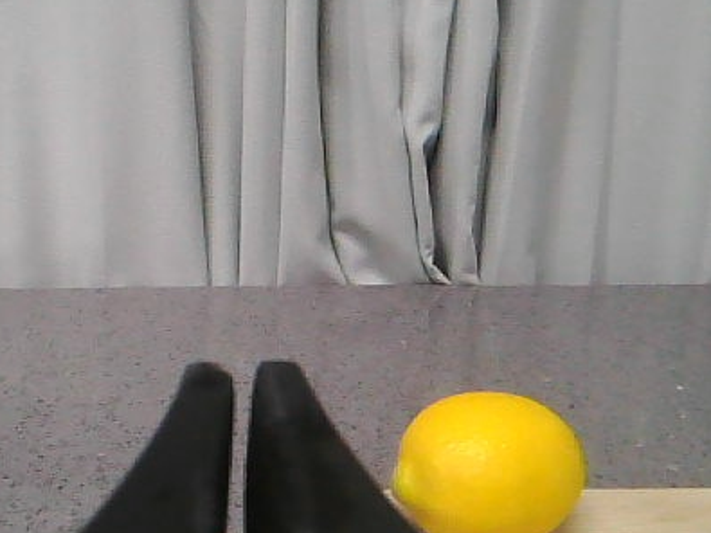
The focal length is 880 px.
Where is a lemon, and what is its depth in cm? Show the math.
Pixel: (492, 469)
Endpoints: (398, 453), (579, 492)
Span in the image = √((579 − 398)² + (492 − 453)²) = 185 px
Actual span ≈ 7.7 cm
Depth = focal length × actual span ÷ span in the image = 880 × 7.7 ÷ 185 = 36.6 cm
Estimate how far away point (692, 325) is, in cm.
69.3
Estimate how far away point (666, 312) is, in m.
0.717
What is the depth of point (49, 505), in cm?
44.7
